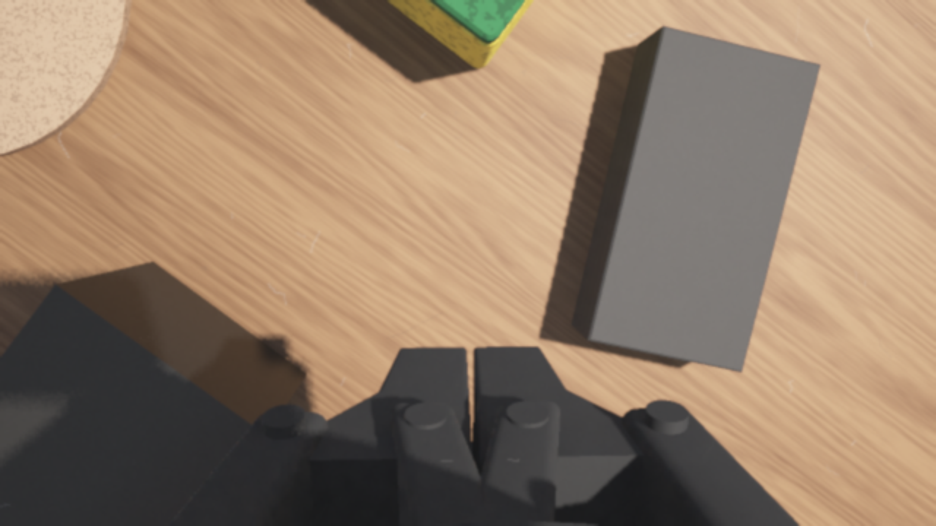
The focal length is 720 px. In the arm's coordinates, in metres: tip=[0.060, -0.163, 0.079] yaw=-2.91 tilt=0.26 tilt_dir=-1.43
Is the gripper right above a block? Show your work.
Block: at (693, 197)
Where the gripper would land: (448, 300)
Offset right in the picture ≈ 0.065 m
Offset up in the picture ≈ 0.030 m
Picture right, in the arm's axes = (cos(yaw), sin(yaw)) = (cos(-2.91), sin(-2.91)) = (-0.973, -0.230)
Picture up, in the arm's axes = (-sin(yaw), cos(yaw)) = (0.230, -0.973)
Move = offset right * picture right + offset up * picture up = 0.065 * (-0.973, -0.230) + 0.030 * (0.230, -0.973) = (-0.056, -0.044) m
Goal = tip + move = (0.060, -0.163) + (-0.056, -0.044) = (0.004, -0.207) m
Distance to move = sqrt((-0.056)^2 + (-0.044)^2) = 0.071 m
Lined up (within 0.02 m)? 0.071 >= 0.02, so no
